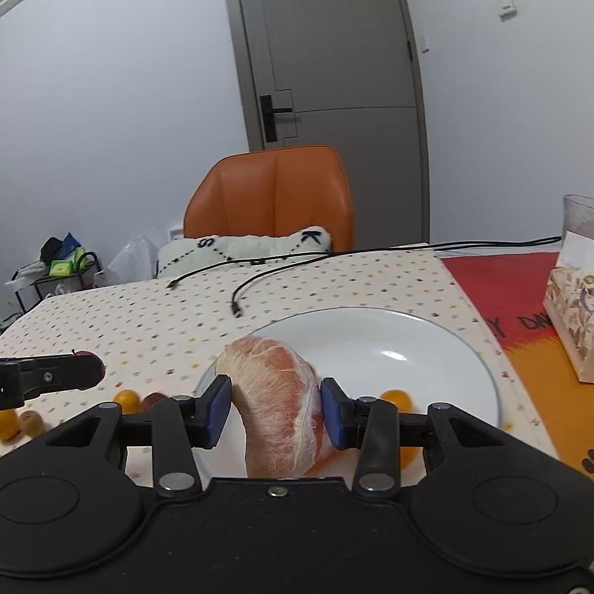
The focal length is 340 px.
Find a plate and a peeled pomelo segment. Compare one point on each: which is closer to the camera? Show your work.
Plate: at (396, 338), depth ≈ 27.5 cm
Peeled pomelo segment: at (282, 402), depth ≈ 12.0 cm
Comparison: 12.0 < 27.5
Closer: peeled pomelo segment
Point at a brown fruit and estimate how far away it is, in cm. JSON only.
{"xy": [31, 423], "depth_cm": 24.1}
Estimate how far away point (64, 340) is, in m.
0.410
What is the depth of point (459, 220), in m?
1.303
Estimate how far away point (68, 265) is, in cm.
165.8
